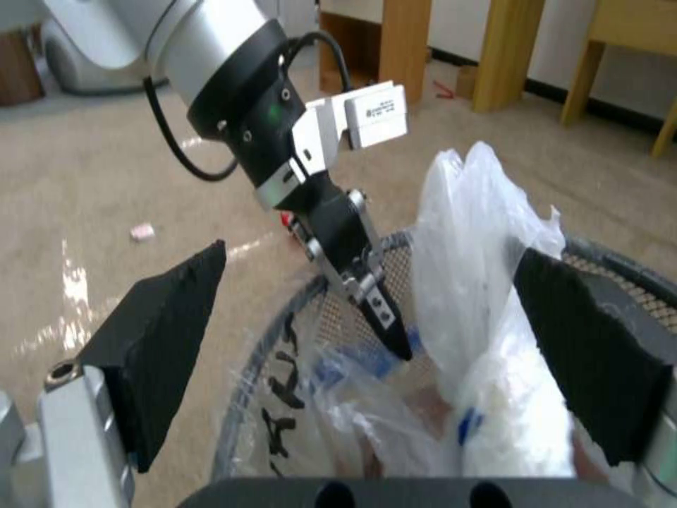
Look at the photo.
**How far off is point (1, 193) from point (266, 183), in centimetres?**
126.7

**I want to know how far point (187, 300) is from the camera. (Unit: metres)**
0.096

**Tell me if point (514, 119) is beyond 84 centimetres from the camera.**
Yep

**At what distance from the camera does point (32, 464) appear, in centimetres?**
6.5

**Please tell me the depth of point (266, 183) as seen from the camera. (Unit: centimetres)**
20.5

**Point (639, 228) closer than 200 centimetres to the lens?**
Yep

